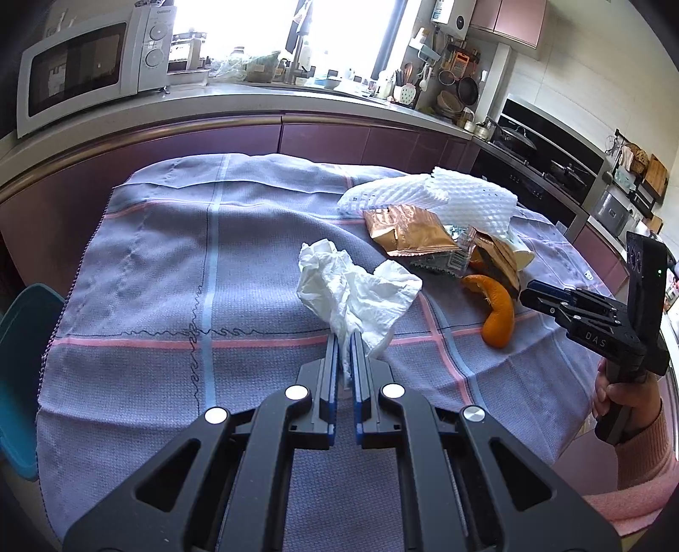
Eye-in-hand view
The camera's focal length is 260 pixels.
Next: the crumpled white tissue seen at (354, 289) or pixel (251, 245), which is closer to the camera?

The crumpled white tissue seen at (354, 289).

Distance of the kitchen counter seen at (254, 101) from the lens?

About 45.2 cm.

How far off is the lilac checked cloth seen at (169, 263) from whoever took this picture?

About 16.7 cm.

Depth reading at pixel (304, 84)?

About 95.3 cm.

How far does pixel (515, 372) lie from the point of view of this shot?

About 17.4 cm.

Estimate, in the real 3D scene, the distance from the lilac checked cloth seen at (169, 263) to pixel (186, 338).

About 7.1 cm.

